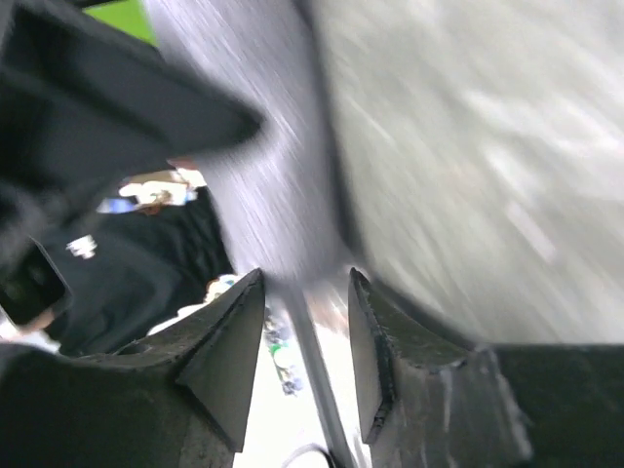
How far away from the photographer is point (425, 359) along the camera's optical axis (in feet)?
0.220

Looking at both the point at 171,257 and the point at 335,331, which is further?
the point at 171,257

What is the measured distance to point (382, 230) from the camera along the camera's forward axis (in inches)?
4.79

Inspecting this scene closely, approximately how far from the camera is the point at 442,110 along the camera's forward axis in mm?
76

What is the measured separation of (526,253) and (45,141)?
14.4 cm

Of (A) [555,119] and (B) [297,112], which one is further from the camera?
(B) [297,112]

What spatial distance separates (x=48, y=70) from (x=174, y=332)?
0.310 feet

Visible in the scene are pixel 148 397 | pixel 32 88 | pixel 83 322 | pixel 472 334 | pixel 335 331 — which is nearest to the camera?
pixel 148 397

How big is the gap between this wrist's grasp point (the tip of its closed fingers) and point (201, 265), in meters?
0.889

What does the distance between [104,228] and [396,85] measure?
0.988m

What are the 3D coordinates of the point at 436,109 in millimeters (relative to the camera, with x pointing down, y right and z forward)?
(-25, 24, 77)

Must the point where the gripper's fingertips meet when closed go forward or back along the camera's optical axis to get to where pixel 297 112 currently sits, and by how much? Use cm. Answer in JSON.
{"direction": "back", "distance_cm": 1.8}

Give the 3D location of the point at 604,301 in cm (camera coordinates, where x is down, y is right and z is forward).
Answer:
(1.0, 3.9, 5.2)

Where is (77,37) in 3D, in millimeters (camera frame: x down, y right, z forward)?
(-59, -73, 115)

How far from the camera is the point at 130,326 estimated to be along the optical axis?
3.061 feet

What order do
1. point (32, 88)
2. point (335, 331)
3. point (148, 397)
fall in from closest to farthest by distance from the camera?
1. point (148, 397)
2. point (32, 88)
3. point (335, 331)

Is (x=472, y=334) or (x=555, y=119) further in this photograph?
(x=472, y=334)

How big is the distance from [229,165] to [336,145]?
0.040m

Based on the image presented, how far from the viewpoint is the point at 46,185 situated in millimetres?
130

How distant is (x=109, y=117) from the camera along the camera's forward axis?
12.2 centimetres

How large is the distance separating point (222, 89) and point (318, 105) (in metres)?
0.033

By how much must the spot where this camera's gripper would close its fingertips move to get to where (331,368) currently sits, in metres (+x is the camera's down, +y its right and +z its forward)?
(0.086, 0.015, 0.144)

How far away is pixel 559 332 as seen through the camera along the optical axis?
6.1 cm

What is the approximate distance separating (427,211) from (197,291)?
95.1cm

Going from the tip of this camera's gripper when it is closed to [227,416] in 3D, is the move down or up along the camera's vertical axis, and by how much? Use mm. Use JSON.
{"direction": "down", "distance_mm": 26}

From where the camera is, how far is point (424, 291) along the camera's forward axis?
0.105 metres

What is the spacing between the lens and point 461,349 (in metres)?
0.077
